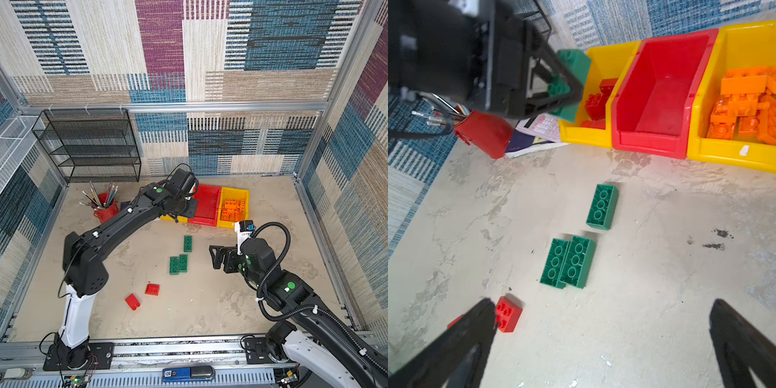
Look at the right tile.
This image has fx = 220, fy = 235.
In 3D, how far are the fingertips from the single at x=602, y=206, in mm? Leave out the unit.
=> 252
